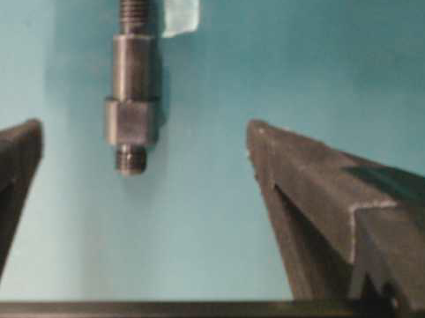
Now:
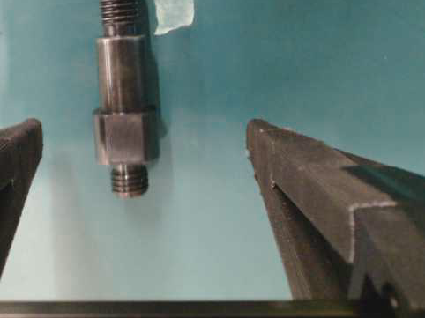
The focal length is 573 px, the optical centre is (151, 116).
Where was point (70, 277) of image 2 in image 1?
[73, 240]
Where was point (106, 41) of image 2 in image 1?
[121, 39]
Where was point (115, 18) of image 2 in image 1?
[130, 20]
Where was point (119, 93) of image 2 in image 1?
[128, 84]
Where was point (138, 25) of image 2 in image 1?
[150, 26]
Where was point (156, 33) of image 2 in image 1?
[164, 35]
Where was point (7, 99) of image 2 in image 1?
[32, 82]
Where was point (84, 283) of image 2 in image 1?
[84, 246]
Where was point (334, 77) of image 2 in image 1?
[315, 85]
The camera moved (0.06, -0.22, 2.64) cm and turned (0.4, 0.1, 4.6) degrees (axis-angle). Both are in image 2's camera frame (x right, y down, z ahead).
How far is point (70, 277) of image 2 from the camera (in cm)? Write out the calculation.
Same point in image 1: (73, 240)
Lens distortion: small
Without the rotation = (73, 240) rotated by (-0.4, -0.1, -4.6) degrees = (82, 250)
Parallax in y = 250 - 277 = -27 px
Pixels from centre = 250 - 116 = 134 px
Depth = (focal length * move down - pixels from centre * move ahead) / parallax = (573 * (-0.22) - 134 * 2.64) / (-27) = (-126.06 - 353.76) / (-27) = -479.82 / (-27) = 17.8 cm
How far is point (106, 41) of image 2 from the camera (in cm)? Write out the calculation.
Same point in image 1: (121, 39)
Lens distortion: small
Without the rotation = (121, 39) rotated by (-0.4, -0.1, -4.6) degrees = (114, 46)
Parallax in x = 114 - 106 = 8 px, too small to triangulate
Depth ≈ 15.3 cm
